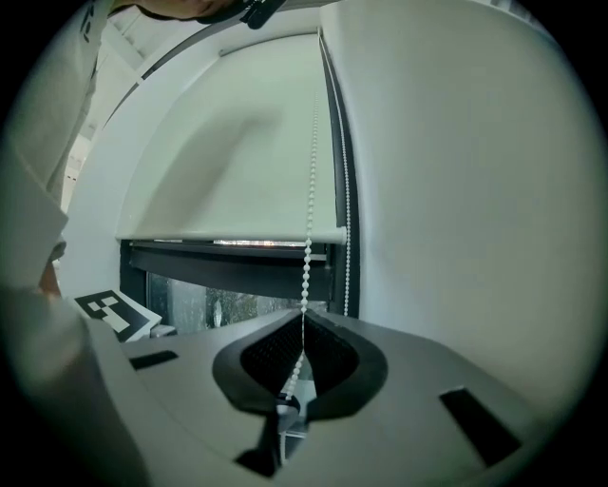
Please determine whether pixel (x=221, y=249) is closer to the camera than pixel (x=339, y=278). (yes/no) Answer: no
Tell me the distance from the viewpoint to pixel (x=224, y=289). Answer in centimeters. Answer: 27.5 cm
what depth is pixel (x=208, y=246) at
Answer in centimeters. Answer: 27.9 cm
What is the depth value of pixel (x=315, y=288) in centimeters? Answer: 25.1 cm
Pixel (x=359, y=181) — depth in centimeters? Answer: 20.5 cm
